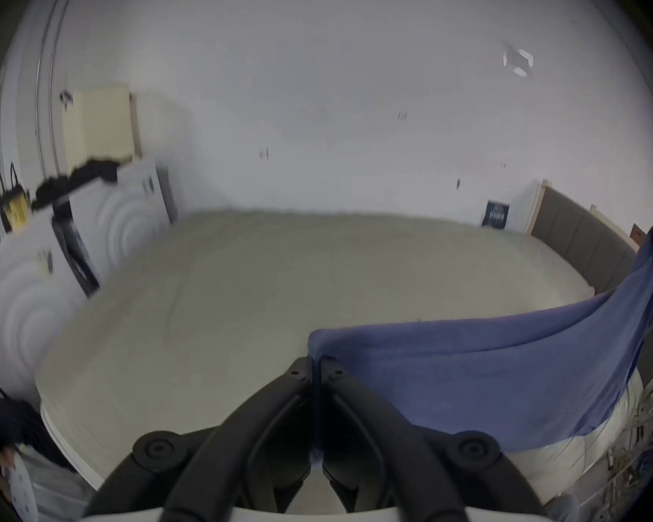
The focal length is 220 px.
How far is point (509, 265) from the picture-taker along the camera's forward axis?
739 mm

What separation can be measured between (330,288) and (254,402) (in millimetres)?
576

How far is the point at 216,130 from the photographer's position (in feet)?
2.907

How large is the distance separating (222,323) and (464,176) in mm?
1233

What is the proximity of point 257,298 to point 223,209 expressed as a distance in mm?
750

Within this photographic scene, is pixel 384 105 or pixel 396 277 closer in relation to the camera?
pixel 396 277

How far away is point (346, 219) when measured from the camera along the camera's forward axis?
109.5 centimetres

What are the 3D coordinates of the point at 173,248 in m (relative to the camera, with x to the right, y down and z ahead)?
(-0.684, -0.056, 0.833)

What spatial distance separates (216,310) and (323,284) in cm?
32.3

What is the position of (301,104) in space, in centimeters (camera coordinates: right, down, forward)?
(-10.6, -70.5, 83.2)

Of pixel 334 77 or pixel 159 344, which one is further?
pixel 334 77

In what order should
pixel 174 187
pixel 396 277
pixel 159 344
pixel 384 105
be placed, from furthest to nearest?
pixel 174 187, pixel 384 105, pixel 396 277, pixel 159 344

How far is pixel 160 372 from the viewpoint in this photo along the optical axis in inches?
14.49

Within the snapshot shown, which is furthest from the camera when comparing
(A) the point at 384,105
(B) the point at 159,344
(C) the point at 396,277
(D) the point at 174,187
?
(D) the point at 174,187

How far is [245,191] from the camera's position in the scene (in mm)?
1061

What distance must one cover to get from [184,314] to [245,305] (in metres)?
0.184

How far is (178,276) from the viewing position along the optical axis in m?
0.667

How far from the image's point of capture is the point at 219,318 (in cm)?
52.6

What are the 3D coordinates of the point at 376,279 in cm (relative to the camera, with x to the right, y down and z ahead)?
(15.8, 5.7, 68.0)

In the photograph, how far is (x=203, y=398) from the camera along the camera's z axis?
34.0cm

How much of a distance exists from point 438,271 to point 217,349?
2.365 ft

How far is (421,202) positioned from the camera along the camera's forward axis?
105.0 cm

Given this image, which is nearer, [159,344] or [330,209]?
[159,344]
